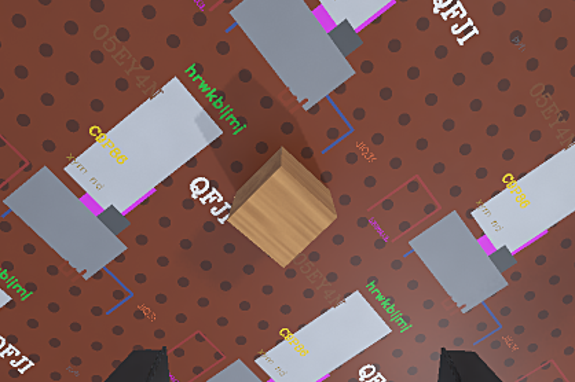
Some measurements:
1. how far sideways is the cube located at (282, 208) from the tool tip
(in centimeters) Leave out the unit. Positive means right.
-1
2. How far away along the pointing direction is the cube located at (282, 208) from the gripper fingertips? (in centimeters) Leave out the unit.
9
